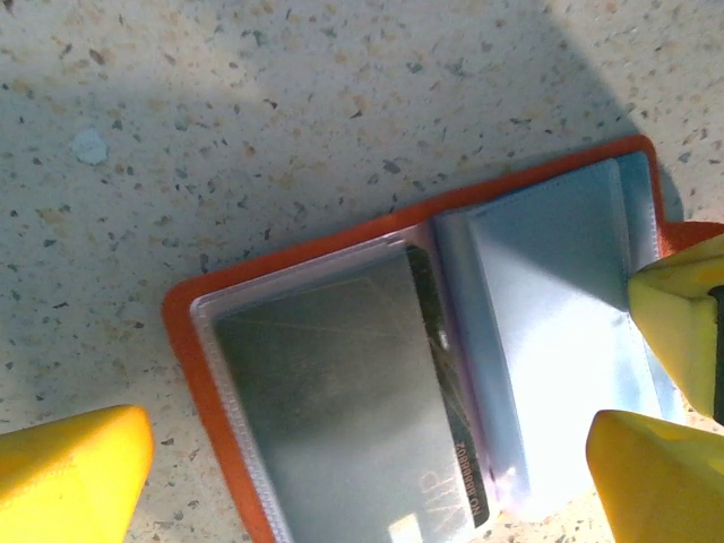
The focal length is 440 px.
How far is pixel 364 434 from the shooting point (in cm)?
11.6

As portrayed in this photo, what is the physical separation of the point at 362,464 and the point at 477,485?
0.125 ft

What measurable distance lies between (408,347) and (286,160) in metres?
0.06

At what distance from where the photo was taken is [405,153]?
118 mm

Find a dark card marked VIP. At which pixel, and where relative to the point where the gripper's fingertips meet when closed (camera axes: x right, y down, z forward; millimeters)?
[454,453], offset (25, 17, 32)

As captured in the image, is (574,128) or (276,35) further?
(574,128)

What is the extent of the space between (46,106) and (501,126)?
0.11 meters

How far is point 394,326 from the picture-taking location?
116 millimetres

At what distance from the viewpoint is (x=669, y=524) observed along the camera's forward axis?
0.231 feet

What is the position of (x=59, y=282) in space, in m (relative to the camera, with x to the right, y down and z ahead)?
(-0.072, 0.003, 0.104)

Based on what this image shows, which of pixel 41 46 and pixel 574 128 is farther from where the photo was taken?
pixel 574 128

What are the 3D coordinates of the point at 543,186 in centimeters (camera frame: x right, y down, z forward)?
(5.0, -2.3, 12.0)

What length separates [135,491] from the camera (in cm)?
8.8

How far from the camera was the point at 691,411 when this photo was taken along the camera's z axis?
155mm

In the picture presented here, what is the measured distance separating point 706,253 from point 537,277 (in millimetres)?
47

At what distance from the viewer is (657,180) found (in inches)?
5.35

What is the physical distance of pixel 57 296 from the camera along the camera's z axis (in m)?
0.10
